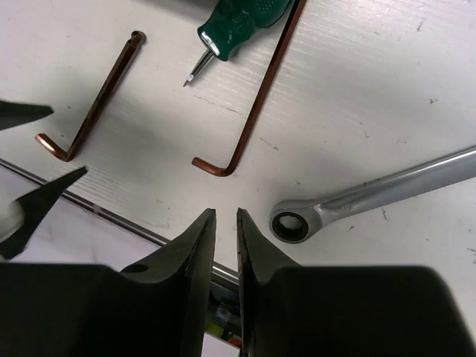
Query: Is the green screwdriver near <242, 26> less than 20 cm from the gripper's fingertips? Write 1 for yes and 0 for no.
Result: 1
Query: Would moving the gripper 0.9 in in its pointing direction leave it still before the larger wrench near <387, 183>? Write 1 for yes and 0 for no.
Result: 1
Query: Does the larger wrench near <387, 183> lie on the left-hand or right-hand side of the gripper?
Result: right
